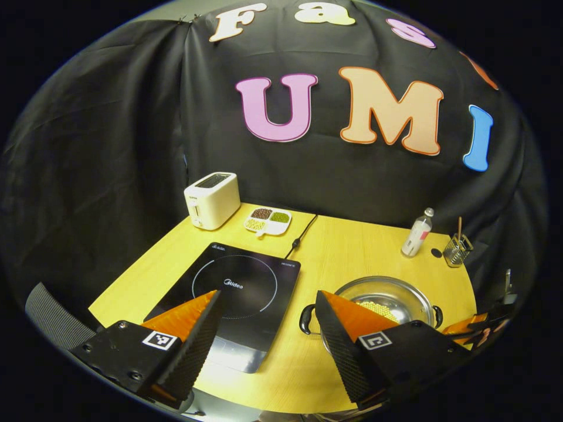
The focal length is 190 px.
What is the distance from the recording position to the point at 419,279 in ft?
1.341

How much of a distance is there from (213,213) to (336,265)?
43.7cm

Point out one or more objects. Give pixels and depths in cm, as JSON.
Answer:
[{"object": "steel pot", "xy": [392, 289], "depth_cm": 34.5}, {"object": "bottle", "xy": [417, 232], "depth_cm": 45.2}, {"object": "black induction cooktop", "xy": [237, 287], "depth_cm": 37.7}, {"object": "white toaster", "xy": [212, 199], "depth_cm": 58.6}]

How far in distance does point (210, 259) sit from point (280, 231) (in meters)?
0.261

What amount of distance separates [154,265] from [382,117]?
2.815 ft

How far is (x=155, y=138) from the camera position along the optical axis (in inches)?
23.75

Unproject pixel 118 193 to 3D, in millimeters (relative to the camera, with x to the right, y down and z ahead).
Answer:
(-588, -78, 488)

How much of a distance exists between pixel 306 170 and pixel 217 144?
14.61 inches

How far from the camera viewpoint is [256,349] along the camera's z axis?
0.798 ft

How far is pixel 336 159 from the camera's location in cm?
56.8

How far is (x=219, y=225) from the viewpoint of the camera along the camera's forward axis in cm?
64.6

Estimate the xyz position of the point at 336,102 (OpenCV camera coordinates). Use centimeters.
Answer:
(17.2, -37.4, 46.2)

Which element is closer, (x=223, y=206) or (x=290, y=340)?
(x=290, y=340)

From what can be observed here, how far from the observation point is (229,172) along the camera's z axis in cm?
73.3

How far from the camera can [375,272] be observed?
0.460 meters

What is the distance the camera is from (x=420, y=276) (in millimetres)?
416

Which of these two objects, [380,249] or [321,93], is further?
[380,249]

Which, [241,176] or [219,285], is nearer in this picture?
[219,285]
